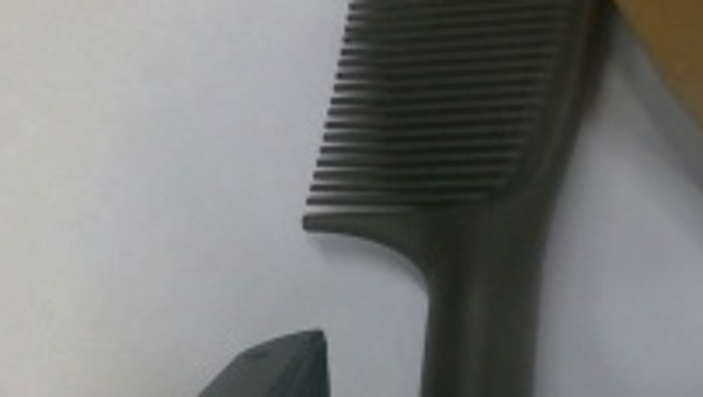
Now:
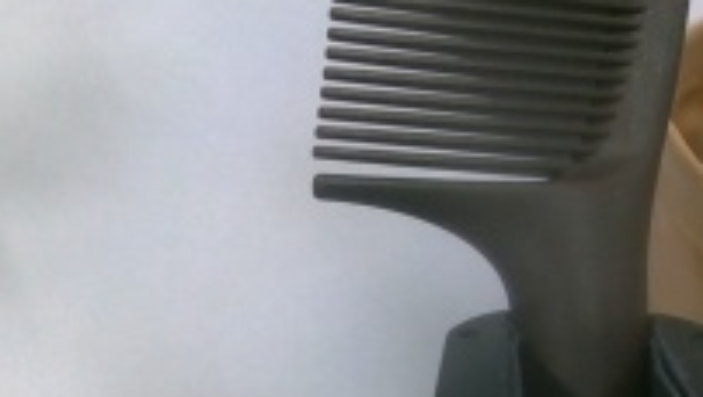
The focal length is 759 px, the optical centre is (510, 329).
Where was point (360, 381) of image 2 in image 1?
[222, 169]
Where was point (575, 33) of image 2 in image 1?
moved
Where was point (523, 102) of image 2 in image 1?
moved
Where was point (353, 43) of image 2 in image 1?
moved
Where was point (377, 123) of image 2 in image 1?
moved
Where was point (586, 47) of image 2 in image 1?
moved
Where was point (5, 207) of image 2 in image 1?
out of view
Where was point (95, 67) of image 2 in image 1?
out of view
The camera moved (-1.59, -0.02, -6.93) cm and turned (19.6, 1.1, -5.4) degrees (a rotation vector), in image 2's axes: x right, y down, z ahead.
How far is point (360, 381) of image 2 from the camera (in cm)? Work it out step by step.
In image 1: (222, 169)
Lens distortion: small
Without the rotation = (222, 169) rotated by (-19.6, -1.1, 5.4) degrees = (215, 404)
Disparity in x = 215 − 360 = -145 px
Pixels from centre = 215 − 510 = -295 px
Depth = (focal length × move right − pixels from centre × move ahead) / disparity = (759 × (-1.59) − (-295) × (-6.93)) / (-145) = (-1206.81 − 2044.35) / (-145) = -3251.16 / (-145) = 22.4 cm
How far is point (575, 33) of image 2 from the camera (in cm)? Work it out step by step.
In image 1: it moved, so can't triangulate
Depth ≈ 8.4 cm
